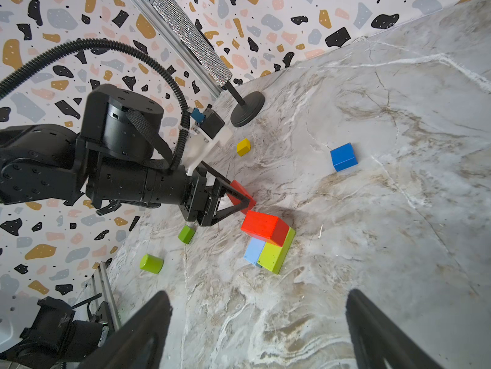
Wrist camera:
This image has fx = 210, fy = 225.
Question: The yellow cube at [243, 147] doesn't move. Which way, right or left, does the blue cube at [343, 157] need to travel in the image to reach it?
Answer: left

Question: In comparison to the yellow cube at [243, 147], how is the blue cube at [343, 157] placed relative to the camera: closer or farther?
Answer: closer

